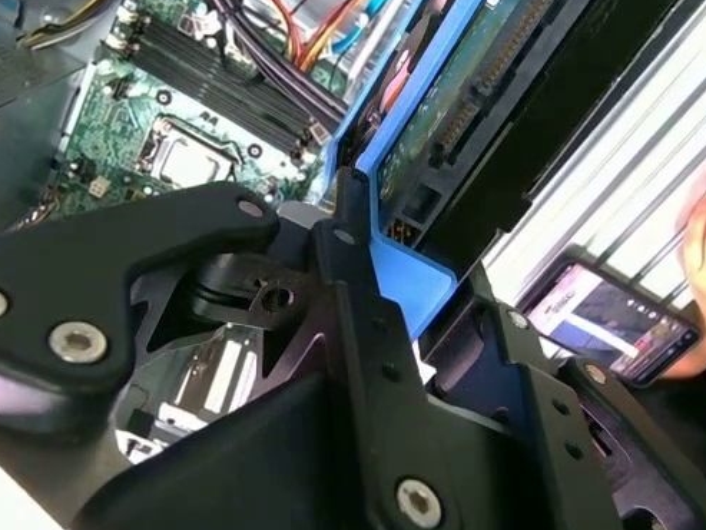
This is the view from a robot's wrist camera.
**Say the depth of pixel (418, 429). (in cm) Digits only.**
7.5

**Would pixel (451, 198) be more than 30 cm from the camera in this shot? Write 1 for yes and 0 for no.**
0

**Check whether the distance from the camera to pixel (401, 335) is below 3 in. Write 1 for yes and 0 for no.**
0

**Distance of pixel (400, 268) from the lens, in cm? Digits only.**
12.9

